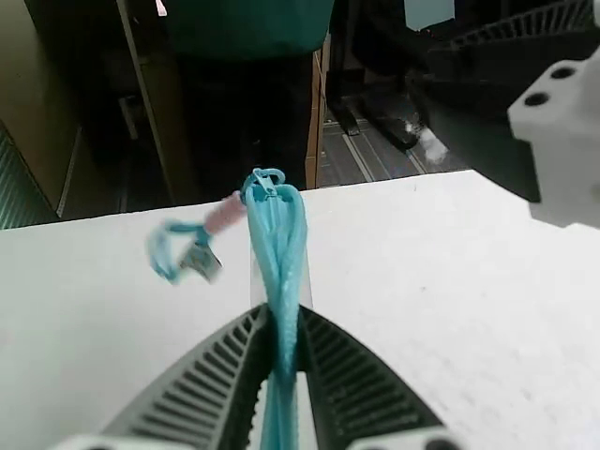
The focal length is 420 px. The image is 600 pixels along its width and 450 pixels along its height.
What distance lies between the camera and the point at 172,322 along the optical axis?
43.1cm

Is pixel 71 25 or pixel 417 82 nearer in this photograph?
pixel 417 82

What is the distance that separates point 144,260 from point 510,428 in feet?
1.33

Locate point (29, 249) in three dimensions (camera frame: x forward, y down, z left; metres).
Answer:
(0.505, 0.029, 0.321)

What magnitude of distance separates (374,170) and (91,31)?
4.487 ft

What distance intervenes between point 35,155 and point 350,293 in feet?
3.56

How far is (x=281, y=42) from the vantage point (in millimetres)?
1045

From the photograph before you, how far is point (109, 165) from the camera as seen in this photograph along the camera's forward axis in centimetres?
196.8

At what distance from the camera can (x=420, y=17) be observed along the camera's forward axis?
2209mm

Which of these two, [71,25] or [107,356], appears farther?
[71,25]

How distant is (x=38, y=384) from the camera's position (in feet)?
1.25

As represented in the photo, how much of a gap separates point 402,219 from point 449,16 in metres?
2.15

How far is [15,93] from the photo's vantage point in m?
1.09

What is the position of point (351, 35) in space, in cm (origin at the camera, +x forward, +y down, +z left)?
(227.3, -101.9, -27.3)

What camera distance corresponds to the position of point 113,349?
0.41 m

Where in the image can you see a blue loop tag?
(179, 253)

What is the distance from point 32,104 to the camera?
3.915ft

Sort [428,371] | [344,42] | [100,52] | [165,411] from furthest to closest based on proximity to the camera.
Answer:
[344,42] → [100,52] → [428,371] → [165,411]
